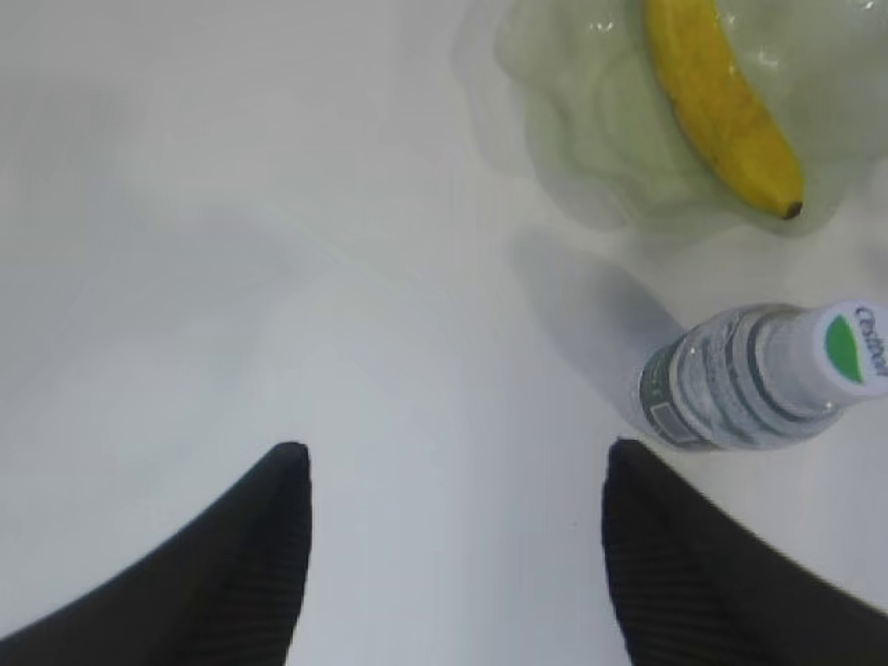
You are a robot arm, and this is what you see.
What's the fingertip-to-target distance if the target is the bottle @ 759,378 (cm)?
roughly 16.8 centimetres
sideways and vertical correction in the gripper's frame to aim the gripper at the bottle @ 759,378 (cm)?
Go 11.0 centimetres to the right and 3.8 centimetres down.
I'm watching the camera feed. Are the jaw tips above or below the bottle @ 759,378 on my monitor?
The jaw tips appear below the bottle @ 759,378 in the frame.
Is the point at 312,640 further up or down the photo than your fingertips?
In the photo, the point at 312,640 appears further down.
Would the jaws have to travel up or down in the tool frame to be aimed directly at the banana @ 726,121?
In the gripper's frame, the vertical direction toward the banana @ 726,121 is up.
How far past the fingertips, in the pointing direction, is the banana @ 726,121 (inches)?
11.3 inches or so.
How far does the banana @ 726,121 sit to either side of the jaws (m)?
It's 0.150 metres to the right.
